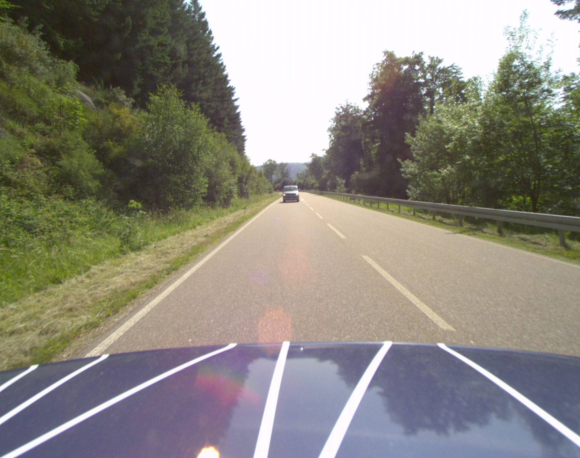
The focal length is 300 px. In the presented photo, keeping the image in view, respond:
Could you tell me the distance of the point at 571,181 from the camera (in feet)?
33.1

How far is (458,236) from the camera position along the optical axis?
387 inches

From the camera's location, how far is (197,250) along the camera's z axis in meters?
8.36

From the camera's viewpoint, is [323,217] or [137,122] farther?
[323,217]

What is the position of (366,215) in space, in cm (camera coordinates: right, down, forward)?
(430, -80, 1711)

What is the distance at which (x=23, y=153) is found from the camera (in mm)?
9846

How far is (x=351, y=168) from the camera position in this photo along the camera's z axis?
76.2 metres

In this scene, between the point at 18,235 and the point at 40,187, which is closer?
the point at 18,235

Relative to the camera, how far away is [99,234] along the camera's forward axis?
371 inches

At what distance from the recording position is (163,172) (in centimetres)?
1343

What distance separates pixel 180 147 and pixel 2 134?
6063 mm

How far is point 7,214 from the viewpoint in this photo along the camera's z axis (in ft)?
24.2

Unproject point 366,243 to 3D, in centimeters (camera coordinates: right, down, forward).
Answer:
(223, 39, 898)

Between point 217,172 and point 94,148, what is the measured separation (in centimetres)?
831

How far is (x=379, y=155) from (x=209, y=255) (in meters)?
42.7

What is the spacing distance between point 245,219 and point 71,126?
881 centimetres

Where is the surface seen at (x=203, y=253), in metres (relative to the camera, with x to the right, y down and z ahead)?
(-2.34, 0.63, 8.32)

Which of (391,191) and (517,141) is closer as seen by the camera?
(517,141)

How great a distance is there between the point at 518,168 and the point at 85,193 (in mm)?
17939

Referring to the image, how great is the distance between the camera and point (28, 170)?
31.2ft

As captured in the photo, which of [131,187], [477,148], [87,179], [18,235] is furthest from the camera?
[131,187]

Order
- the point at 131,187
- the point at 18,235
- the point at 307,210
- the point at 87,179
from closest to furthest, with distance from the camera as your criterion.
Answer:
the point at 18,235, the point at 87,179, the point at 131,187, the point at 307,210

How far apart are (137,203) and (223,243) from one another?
6.11 metres
